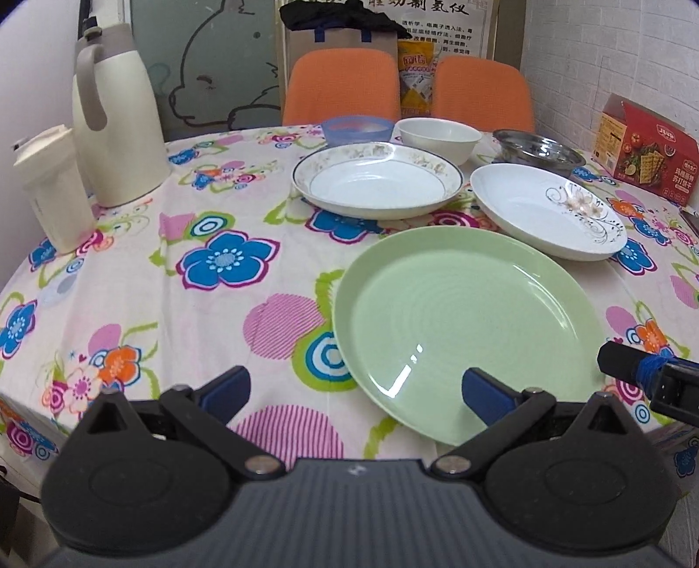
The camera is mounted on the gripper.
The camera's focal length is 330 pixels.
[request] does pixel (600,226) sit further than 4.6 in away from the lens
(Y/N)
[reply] Y
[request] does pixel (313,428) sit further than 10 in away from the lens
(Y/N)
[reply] N
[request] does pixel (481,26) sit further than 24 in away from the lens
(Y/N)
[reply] Y
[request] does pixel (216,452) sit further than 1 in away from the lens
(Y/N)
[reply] Y
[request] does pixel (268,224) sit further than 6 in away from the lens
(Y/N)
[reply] Y
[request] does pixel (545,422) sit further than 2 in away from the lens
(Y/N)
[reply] Y
